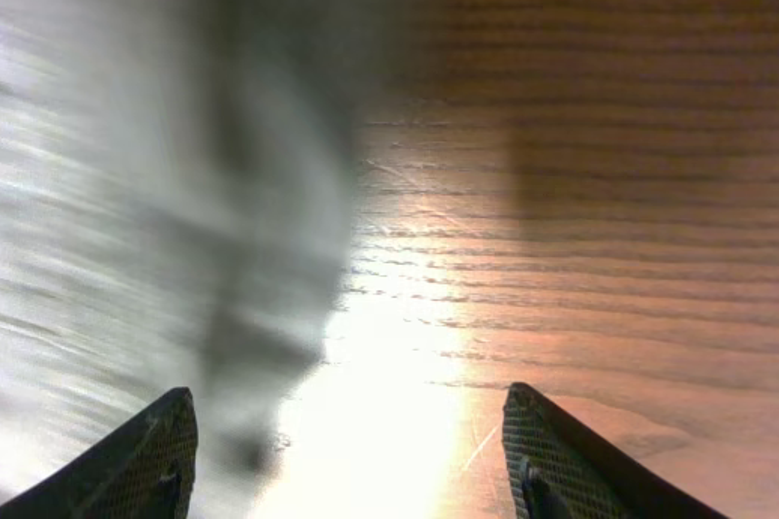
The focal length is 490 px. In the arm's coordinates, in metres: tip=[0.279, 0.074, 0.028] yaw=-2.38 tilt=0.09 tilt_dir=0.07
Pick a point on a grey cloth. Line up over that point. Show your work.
Grey cloth: pixel (112, 115)
Where the gripper would land: (356, 317)
Gap right in the picture ≈ -0.061 m
Gap up in the picture ≈ 0.053 m
Picture right, in the arm's axes = (cos(yaw), sin(yaw)) = (cos(-2.38), sin(-2.38)) = (-0.724, -0.690)
Picture up, in the arm's axes = (-sin(yaw), cos(yaw)) = (0.690, -0.724)
Move = gap right · picture right + gap up · picture up = -0.061 · (-0.724, -0.690) + 0.053 · (0.690, -0.724) = (0.081, 0.004) m
Target = tip + move = (0.279, 0.074) + (0.081, 0.004) = (0.360, 0.078) m
Distance to move = √(0.081² + 0.004²) = 0.081 m
Lined up already (within 0.02 m)? 0.081 ≥ 0.02, so no
